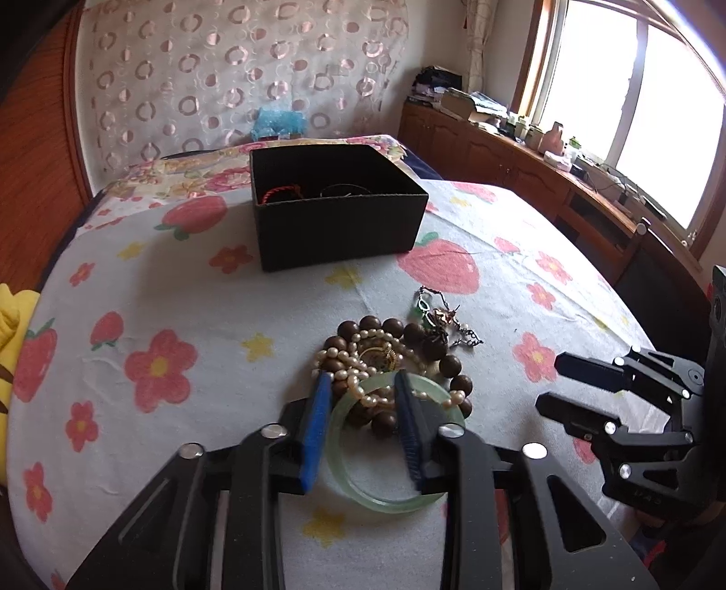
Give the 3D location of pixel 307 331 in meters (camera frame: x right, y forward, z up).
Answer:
(-0.034, 0.168, -0.014)

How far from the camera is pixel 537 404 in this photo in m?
0.130

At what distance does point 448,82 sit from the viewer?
1483 mm

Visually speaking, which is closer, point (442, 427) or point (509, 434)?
point (442, 427)

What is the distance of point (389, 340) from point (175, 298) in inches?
5.99

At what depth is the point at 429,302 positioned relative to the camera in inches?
7.84

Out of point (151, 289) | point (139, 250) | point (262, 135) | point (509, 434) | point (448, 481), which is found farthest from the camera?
point (262, 135)

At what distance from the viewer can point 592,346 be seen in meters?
0.194

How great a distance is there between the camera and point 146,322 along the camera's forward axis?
151mm

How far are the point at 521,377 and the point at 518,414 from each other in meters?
0.029

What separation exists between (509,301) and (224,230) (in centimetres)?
25.8

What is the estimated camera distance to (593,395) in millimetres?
160

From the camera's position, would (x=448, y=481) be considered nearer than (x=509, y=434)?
Yes

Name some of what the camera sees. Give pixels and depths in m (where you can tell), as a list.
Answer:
- pale green bangle (361, 495)
- open black box (336, 227): 0.188 m
- pearl string (354, 386)
- bed (182, 282): 0.179 m
- red cord (282, 193)

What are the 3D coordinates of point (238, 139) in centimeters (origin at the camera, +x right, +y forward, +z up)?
(-87.1, 156.3, 119.2)

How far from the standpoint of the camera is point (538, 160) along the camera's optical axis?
1016 millimetres

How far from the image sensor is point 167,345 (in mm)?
144

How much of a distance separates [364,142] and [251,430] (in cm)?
142.5
